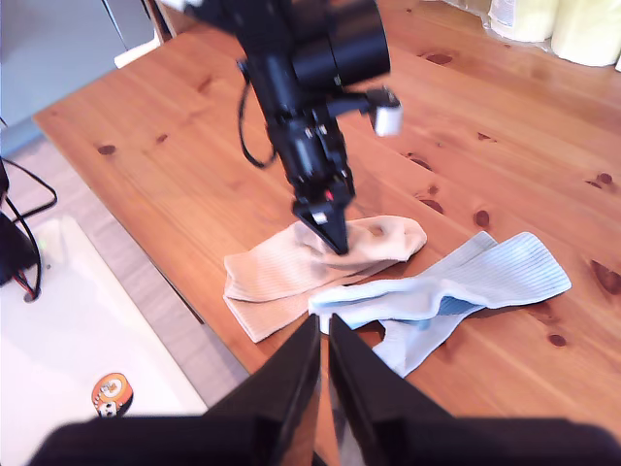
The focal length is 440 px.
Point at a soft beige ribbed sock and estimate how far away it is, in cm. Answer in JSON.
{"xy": [273, 281], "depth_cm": 47.7}
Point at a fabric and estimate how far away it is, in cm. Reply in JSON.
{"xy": [419, 310], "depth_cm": 38.6}
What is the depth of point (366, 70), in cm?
34.7
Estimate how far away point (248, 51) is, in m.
0.330
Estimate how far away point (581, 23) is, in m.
0.592
